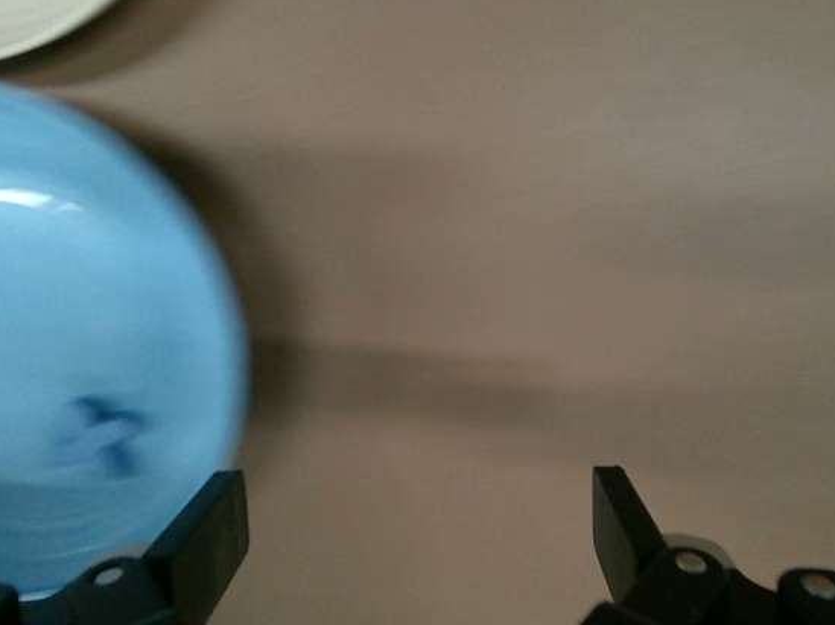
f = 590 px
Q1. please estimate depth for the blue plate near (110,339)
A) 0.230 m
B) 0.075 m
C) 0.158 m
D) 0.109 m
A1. A) 0.230 m

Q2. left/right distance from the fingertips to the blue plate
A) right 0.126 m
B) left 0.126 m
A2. B) left 0.126 m

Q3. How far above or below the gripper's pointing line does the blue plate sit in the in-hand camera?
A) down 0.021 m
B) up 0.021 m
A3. B) up 0.021 m

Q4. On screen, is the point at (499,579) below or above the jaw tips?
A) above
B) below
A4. B) below

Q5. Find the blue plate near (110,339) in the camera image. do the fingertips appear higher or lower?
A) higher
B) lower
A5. B) lower

